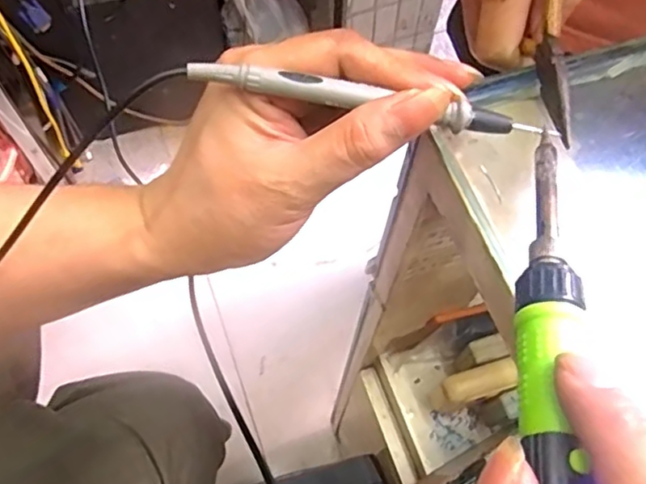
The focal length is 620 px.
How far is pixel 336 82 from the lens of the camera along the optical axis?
0.241 meters

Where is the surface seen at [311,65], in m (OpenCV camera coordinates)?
(-0.004, -0.069, 0.241)

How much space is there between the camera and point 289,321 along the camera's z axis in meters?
1.177

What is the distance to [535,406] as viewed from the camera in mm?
172

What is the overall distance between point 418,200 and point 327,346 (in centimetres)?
84.4

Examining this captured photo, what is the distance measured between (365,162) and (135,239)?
0.110 m

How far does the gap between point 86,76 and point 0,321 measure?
0.962 metres

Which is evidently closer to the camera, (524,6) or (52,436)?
(524,6)

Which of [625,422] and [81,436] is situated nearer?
[625,422]

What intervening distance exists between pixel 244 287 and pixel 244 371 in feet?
0.594

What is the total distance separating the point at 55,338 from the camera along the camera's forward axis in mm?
1134

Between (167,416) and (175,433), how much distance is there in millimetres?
16

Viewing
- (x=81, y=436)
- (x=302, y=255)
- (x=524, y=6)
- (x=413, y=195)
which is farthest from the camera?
(x=302, y=255)

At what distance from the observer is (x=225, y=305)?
1.206m

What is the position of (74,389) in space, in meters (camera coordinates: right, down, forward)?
(-0.239, 0.143, 0.596)

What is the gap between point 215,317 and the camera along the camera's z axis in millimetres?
1192

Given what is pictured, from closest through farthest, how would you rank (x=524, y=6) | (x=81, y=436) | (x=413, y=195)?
(x=524, y=6)
(x=413, y=195)
(x=81, y=436)

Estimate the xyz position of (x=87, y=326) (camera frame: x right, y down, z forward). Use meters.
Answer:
(-0.438, 0.158, 1.152)

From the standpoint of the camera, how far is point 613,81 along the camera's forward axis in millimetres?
289

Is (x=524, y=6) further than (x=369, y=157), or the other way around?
(x=524, y=6)

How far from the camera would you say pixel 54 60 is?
1098 millimetres

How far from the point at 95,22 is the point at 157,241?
0.933 meters

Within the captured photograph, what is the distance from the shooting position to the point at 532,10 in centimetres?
29.6
